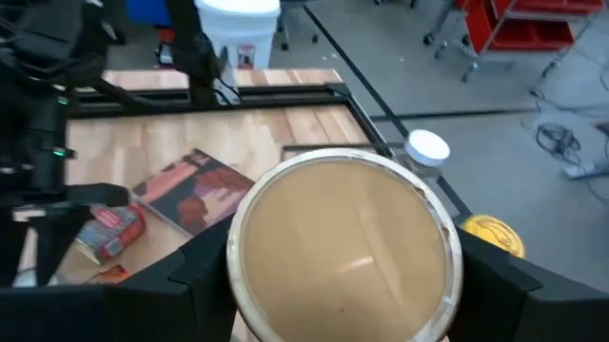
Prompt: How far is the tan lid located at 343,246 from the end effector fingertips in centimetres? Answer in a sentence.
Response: The tan lid located at 343,246 is located 3.0 centimetres from the end effector's fingertips.

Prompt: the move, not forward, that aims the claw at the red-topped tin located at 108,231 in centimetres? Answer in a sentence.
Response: Depth aside, aligning with the red-topped tin located at 108,231 needs a move of 28.5 centimetres to the left and 16.8 centimetres down.

